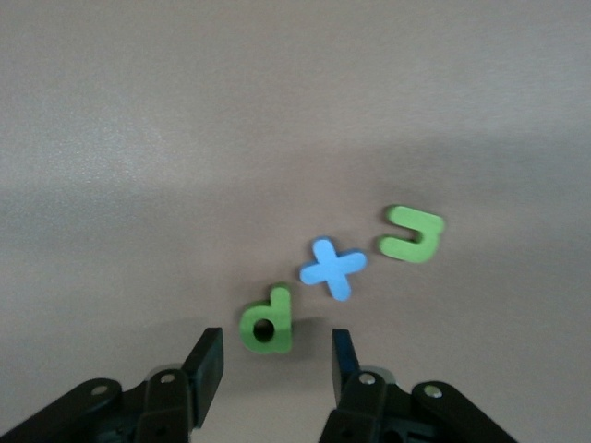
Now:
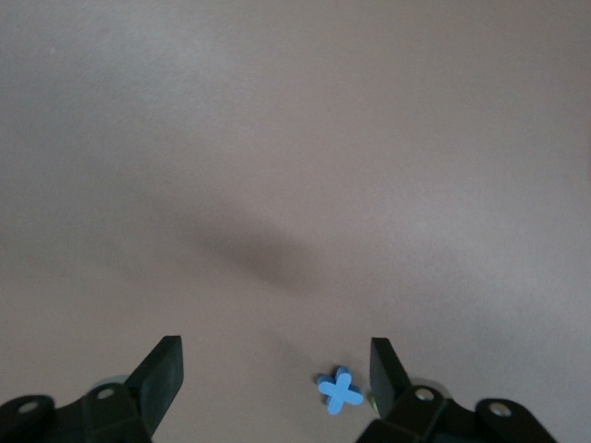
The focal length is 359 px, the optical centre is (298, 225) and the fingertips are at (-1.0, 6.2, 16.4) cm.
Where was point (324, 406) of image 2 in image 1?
[329, 295]
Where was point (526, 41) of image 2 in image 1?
out of view
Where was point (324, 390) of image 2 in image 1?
[315, 279]
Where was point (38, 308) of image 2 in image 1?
out of view
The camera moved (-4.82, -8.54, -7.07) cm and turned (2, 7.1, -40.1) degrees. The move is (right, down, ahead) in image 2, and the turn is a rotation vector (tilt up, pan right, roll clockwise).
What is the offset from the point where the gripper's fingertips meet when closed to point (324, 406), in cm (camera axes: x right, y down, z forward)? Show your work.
In image 1: (329, 295)
Lens distortion: small
With the camera's turn undone = (329, 295) rotated by (-2, -7.1, 40.1) degrees = (231, 296)
Shift in y = 296 - 406 = -110 px
Pixels from centre = 296 - 225 = 71 px
Depth = (focal length × move down - pixels from centre × move ahead) / shift = (359 × (-8.54) - 71 × (-7.07)) / (-110) = (-3065.86 - (-501.97)) / (-110) = -2563.89 / (-110) = 23.3 cm
Right of the camera = (x - centre x) × depth / focal length = (324 - 298) × 23.3 / 359 = 1.7 cm
Down from the camera = (y - centre y) × depth / focal length = (406 - 225) × 23.3 / 359 = 11.7 cm
From the fingertips = (right, down, depth) - fingertips = (1.7, 11.7, 23.3) - (-1.0, 6.2, 16.4) = (2.7, 5.5, 6.9) cm
Would the fingertips close on that exact spot? no
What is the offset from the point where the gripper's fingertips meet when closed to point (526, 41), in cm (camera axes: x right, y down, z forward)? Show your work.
In image 1: out of view, so can't triangulate
Estimated depth ≈ 20.8 cm
Right of the camera ≈ 13.4 cm
Down from the camera ≈ -10.8 cm
From the fingertips = (right, down, depth) - fingertips = (13.4, -10.8, 20.8) - (-1.0, 6.2, 16.4) = (14.4, -17.0, 4.4) cm
Would the fingertips close on that exact spot? no
